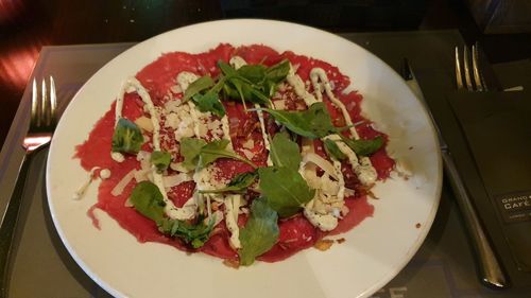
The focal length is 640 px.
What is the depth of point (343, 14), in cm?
55.9
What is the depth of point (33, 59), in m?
0.541
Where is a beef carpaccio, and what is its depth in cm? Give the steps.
Position in the image: (235, 155)
Edge pixels: (75, 155), (391, 158)
Size in pixels = sqrt((391 - 75)^2 + (158 - 155)^2) = 316 px
Real size ≈ 21.5 cm
Distance = focal length * real size / size in pixels = 640 * 21.5 / 316 = 43.5 cm
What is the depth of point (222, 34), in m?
0.510
